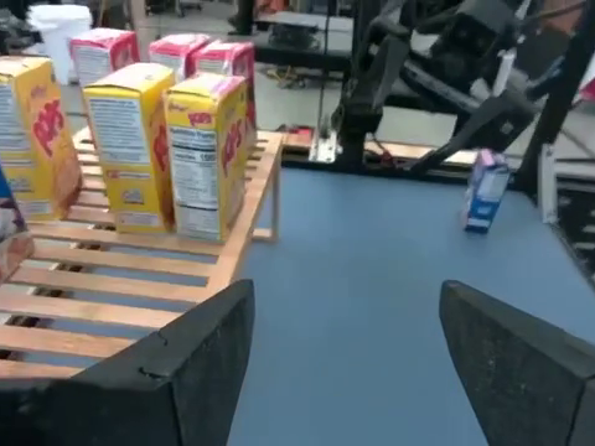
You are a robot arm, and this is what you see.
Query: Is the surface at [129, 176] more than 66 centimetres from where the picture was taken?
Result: no
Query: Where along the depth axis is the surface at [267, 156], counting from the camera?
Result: 48.4 centimetres
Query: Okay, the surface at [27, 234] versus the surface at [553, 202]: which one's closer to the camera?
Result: the surface at [27, 234]
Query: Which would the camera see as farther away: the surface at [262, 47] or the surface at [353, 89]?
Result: the surface at [262, 47]
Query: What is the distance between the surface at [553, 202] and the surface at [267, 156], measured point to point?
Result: 56.4 centimetres
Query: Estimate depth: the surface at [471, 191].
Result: 66.1 centimetres
